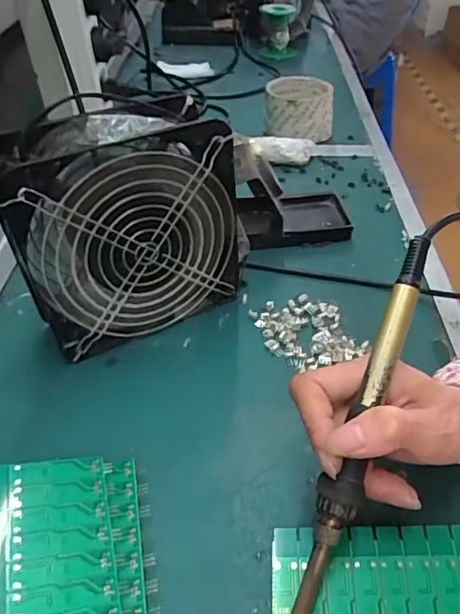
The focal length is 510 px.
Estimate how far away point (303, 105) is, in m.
0.615
